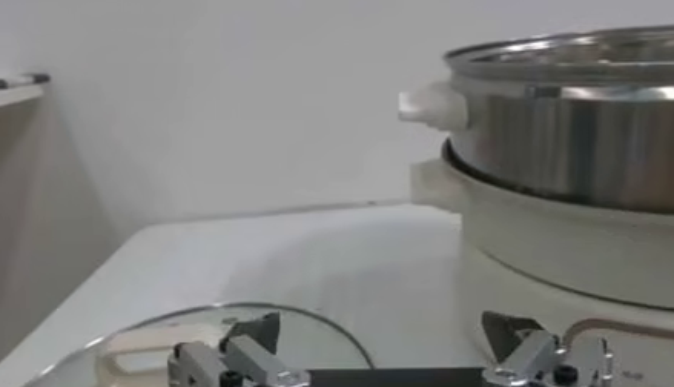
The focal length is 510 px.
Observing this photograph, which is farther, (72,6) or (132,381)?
(72,6)

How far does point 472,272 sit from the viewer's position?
37.2 centimetres

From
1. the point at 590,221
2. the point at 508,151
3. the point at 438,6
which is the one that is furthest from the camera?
the point at 438,6

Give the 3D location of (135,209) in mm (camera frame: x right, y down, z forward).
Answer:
(-290, 24, 739)

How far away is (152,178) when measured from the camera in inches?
28.48

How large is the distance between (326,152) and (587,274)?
18.08 inches

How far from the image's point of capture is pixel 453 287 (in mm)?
483

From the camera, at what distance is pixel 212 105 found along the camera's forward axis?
0.687m

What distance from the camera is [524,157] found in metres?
0.287

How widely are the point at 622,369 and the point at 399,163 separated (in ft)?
1.472

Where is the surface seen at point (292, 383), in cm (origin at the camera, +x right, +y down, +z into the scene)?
(-1.4, 6.1, 16.1)

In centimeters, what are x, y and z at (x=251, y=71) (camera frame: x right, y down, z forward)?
(-11.2, -16.0, 67.0)

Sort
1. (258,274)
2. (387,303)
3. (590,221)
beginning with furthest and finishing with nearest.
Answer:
(258,274), (387,303), (590,221)

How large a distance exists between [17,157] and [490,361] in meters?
0.688

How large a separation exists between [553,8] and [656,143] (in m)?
0.454

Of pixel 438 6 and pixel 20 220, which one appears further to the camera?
pixel 20 220

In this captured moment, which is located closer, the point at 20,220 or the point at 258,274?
the point at 258,274

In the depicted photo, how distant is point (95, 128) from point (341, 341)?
19.30 inches

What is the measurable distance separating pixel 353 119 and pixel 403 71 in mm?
90

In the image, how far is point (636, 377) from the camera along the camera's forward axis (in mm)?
275

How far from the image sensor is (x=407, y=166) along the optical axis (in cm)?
69.8

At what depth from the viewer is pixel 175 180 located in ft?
2.370

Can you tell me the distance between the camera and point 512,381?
157mm
